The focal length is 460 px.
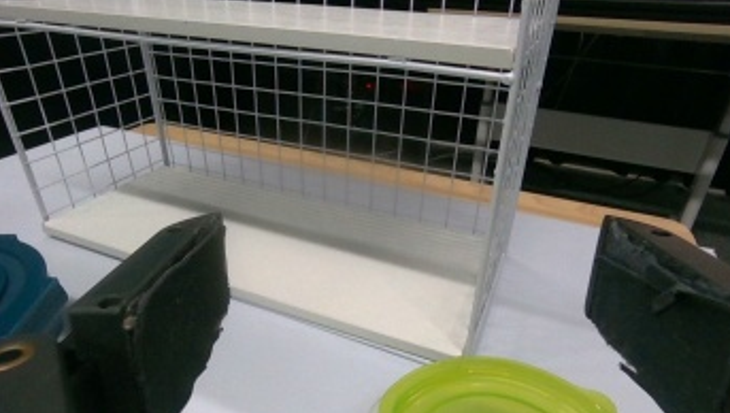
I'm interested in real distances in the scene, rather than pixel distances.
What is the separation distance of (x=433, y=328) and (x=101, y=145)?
54.3 centimetres

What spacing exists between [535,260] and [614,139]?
1.482 metres

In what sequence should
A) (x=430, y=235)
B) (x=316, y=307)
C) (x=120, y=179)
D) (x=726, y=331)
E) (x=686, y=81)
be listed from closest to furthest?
(x=726, y=331) < (x=316, y=307) < (x=430, y=235) < (x=120, y=179) < (x=686, y=81)

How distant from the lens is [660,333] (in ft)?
0.246

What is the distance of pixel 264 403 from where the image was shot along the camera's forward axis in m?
0.269

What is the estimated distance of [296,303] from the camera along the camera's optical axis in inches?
12.99

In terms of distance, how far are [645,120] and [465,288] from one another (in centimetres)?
169.2

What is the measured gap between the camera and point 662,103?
65.01 inches

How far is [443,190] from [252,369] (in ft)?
1.022

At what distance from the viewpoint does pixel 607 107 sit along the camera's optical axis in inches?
67.48

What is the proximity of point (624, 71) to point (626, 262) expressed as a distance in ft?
6.087

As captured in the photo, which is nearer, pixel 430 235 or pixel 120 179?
pixel 430 235

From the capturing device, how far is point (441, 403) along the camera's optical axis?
0.671ft

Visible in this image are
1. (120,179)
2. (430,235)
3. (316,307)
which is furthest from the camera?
(120,179)

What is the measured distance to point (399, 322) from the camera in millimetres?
314

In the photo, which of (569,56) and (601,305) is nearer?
(601,305)

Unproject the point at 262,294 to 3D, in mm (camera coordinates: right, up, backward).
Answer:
(-75, -65, -339)

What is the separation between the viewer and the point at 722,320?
0.207ft

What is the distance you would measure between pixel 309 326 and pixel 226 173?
0.277m

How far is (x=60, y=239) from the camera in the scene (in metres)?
0.415

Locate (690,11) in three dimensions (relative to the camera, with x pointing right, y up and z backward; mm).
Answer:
(809, 484, -1162)

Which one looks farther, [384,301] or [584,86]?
[584,86]

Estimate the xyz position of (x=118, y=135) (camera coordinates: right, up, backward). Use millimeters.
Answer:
(-357, 103, -666)
